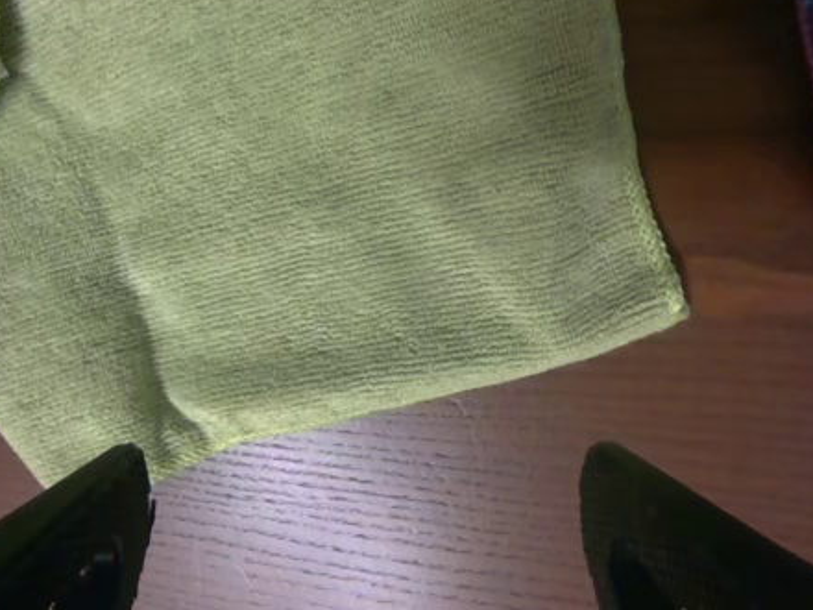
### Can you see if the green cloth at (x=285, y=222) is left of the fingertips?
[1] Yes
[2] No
1

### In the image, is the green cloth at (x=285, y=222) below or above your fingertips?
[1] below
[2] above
2

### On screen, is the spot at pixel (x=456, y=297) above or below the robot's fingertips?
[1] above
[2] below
1

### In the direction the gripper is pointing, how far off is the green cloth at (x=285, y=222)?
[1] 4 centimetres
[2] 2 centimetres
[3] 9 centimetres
3

